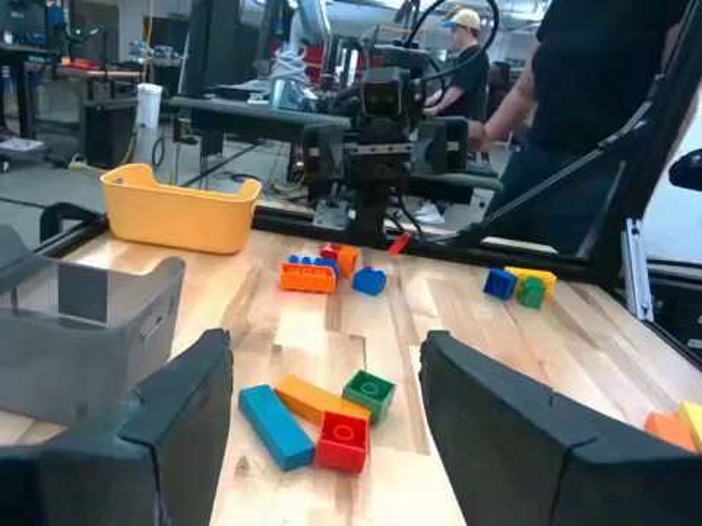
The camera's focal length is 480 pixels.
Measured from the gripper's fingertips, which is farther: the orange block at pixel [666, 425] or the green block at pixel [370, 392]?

the orange block

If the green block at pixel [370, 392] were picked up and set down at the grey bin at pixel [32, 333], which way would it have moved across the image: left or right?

left

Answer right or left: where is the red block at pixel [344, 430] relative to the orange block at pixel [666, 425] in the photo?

left

